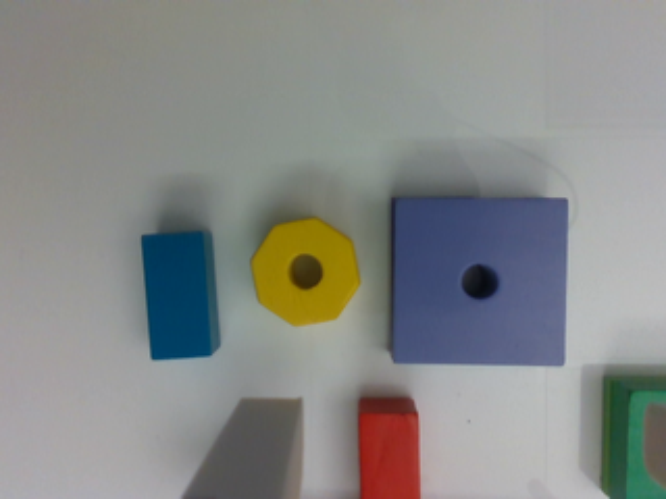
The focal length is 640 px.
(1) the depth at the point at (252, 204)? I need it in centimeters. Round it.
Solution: 33
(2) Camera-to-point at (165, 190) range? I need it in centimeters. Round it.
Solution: 33
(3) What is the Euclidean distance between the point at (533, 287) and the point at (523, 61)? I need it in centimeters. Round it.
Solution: 12
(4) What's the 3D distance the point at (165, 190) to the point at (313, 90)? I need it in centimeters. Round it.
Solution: 9
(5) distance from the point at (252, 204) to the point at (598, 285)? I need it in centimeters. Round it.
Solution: 18
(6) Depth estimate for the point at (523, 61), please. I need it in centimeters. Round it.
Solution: 32
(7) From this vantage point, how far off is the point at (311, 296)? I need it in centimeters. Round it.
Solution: 30
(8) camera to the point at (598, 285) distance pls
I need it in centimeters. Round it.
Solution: 33
